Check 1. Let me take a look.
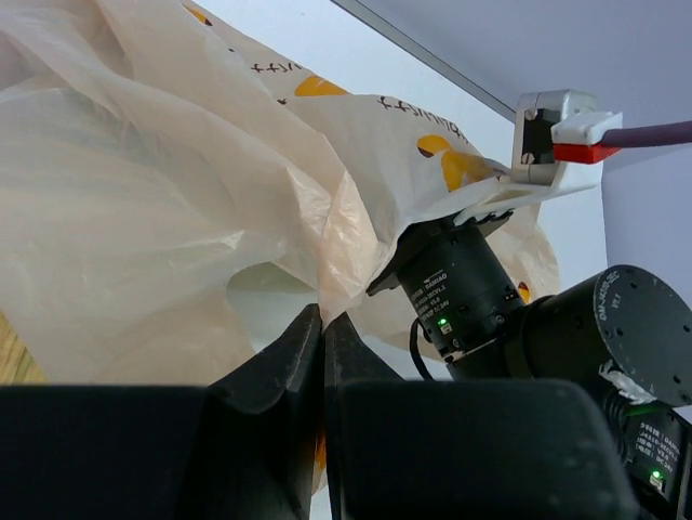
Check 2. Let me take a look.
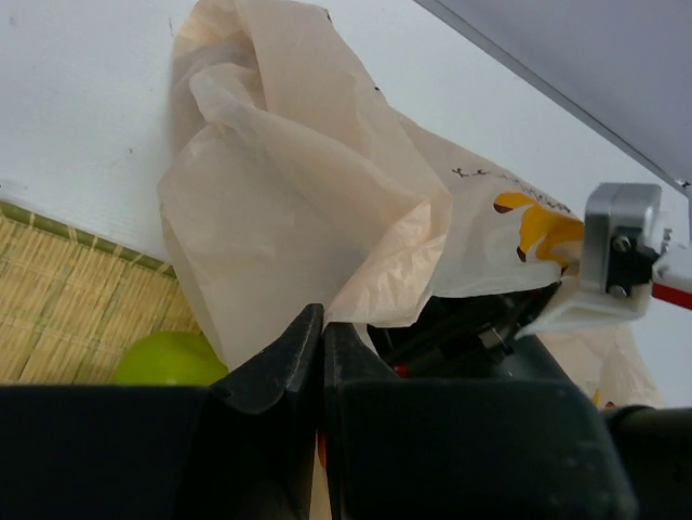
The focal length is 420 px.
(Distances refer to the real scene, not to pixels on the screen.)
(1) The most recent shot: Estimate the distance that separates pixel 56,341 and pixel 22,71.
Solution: 19.4 centimeters.
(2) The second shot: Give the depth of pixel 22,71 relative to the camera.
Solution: 29.9 centimeters.
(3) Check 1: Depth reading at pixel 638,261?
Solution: 82.1 centimeters.
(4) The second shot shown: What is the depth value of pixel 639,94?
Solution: 62.8 centimeters.
